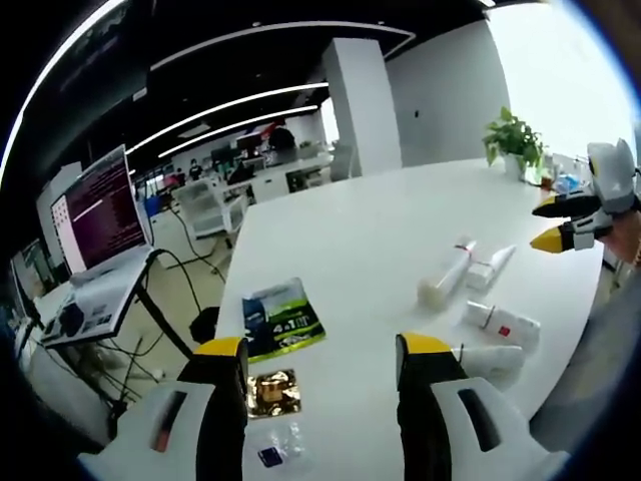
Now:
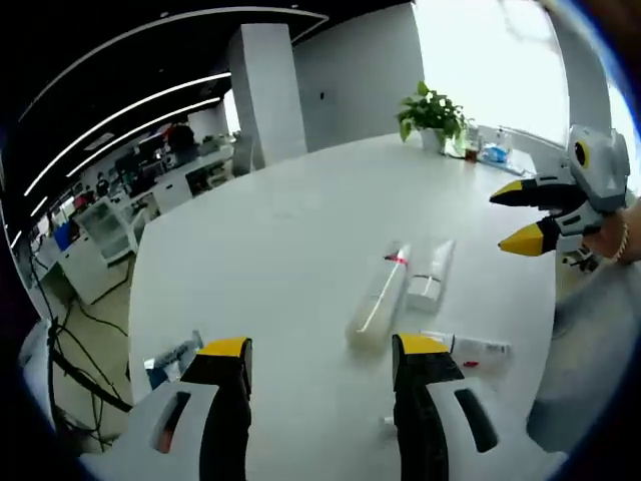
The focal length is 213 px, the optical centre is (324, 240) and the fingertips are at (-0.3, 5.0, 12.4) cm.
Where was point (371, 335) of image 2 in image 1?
[437, 293]
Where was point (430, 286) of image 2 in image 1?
[485, 268]
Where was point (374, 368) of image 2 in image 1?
[434, 317]
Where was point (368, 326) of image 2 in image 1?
[440, 285]
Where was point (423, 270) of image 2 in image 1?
[483, 260]
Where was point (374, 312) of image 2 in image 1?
[445, 278]
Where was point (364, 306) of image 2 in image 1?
[436, 271]
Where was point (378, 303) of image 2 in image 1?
[448, 273]
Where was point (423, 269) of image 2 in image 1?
[483, 259]
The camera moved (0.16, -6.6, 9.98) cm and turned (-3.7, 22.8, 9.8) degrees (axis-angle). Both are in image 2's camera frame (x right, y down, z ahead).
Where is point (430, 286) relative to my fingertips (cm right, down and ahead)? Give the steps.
Match in image 1: (485, 268)
Lens distortion: too large to triangulate
Depth ≈ 23.4 cm
Right of the camera ≈ 13.0 cm
Down from the camera ≈ 5.6 cm
From the fingertips = (right, down, depth) − fingertips = (13.0, 5.6, 23.4) − (-0.3, 5.0, 12.4) = (13.3, 0.6, 11.0) cm
Would the fingertips close on that exact spot? no
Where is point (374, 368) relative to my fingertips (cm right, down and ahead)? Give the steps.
Match in image 1: (434, 317)
Lens distortion: too large to triangulate
Depth ≈ 19.3 cm
Right of the camera ≈ 5.3 cm
Down from the camera ≈ 13.6 cm
From the fingertips = (right, down, depth) − fingertips = (5.3, 13.6, 19.3) − (-0.3, 5.0, 12.4) = (5.6, 8.6, 6.9) cm
Would the fingertips close on that exact spot? no
